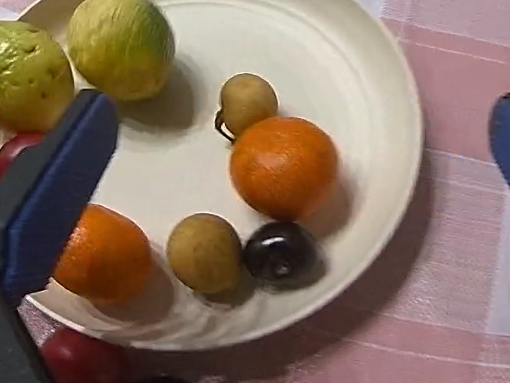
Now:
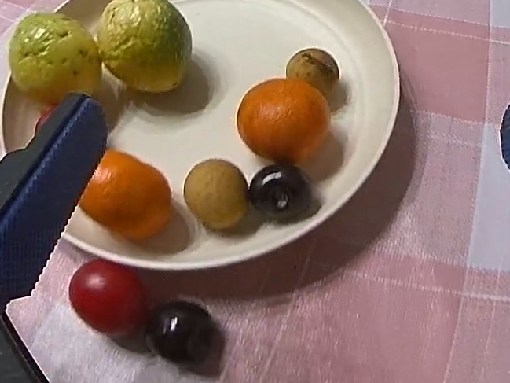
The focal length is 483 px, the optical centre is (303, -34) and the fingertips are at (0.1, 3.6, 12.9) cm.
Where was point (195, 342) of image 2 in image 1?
out of view
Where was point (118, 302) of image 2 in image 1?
[94, 375]
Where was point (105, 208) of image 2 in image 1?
[76, 274]
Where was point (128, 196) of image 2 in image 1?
[102, 259]
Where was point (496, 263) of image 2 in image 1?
out of view
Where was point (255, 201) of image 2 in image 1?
[250, 266]
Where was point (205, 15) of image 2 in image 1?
[193, 21]
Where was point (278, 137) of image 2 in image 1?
[280, 193]
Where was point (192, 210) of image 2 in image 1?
[177, 273]
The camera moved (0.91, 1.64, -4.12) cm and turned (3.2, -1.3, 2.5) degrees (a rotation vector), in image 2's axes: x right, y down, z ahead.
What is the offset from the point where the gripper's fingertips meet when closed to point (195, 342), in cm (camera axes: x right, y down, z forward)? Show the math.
Match in image 1: out of view, so can't triangulate
Estimated depth ≈ 12.9 cm
Right of the camera ≈ -3.8 cm
Down from the camera ≈ 13.4 cm
From the fingertips = (right, down, depth) - fingertips = (-3.8, 13.4, 12.9) - (0.1, 3.6, 12.9) = (-3.9, 9.8, 0.0) cm
Between the fingers? no
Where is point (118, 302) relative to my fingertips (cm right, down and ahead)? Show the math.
Match in image 1: (94, 375)
Lens distortion: too large to triangulate
Estimated depth ≈ 13.3 cm
Right of the camera ≈ -6.7 cm
Down from the camera ≈ 12.1 cm
From the fingertips = (right, down, depth) - fingertips = (-6.7, 12.1, 13.3) - (0.1, 3.6, 12.9) = (-6.8, 8.5, 0.4) cm
Between the fingers? no
